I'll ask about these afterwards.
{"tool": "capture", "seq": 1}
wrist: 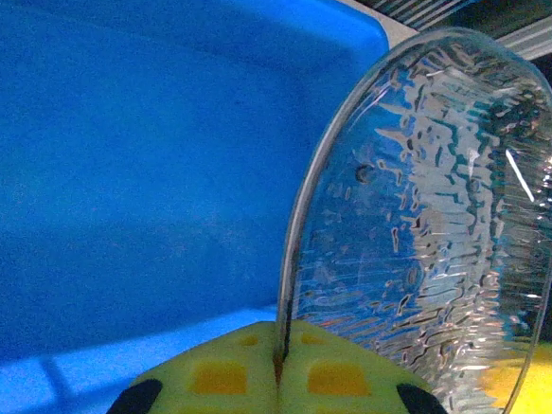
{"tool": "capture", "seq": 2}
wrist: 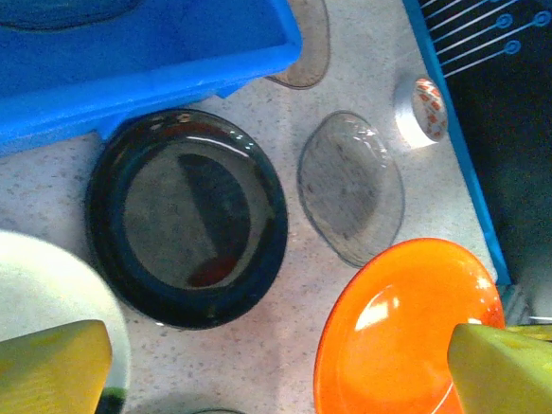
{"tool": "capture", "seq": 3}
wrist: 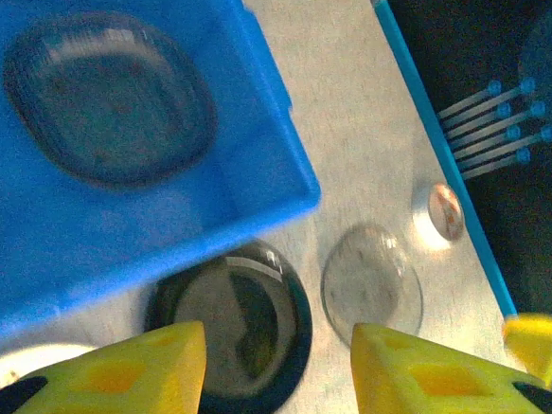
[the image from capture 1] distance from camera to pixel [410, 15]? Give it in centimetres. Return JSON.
{"estimate_cm": 51.6}

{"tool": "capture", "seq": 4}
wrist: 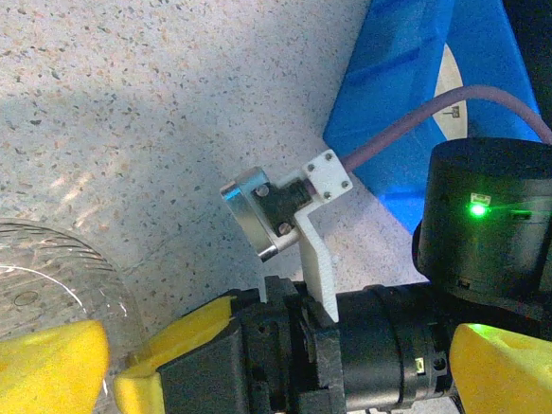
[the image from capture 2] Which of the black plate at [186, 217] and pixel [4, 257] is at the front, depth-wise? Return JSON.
{"estimate": "pixel [4, 257]"}

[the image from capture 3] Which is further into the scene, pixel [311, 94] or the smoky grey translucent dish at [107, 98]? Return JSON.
{"estimate": "pixel [311, 94]"}

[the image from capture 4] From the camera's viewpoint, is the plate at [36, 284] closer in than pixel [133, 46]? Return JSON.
{"estimate": true}

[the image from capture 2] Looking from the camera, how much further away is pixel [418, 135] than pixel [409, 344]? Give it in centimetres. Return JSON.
{"estimate_cm": 21.1}

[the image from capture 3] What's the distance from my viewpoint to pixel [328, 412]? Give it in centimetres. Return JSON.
{"estimate_cm": 34.3}

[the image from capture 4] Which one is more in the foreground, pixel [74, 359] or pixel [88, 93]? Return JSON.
{"estimate": "pixel [74, 359]"}

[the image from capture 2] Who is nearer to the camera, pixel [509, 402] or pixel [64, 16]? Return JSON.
{"estimate": "pixel [509, 402]"}

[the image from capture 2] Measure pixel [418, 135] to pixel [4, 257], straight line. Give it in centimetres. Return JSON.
{"estimate_cm": 42.7}

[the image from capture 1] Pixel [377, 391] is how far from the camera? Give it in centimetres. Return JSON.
{"estimate_cm": 6.0}

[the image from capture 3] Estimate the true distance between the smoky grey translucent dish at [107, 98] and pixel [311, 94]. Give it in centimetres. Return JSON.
{"estimate_cm": 24.5}

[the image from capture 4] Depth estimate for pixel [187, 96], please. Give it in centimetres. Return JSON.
{"estimate_cm": 22.9}

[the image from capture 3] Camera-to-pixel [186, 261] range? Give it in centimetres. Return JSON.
{"estimate_cm": 20.2}

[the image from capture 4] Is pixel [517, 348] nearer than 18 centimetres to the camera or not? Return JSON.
{"estimate": true}

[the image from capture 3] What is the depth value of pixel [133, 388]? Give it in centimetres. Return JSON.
{"estimate_cm": 6.1}

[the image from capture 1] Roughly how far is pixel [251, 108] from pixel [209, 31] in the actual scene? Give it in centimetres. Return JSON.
{"estimate_cm": 7.3}

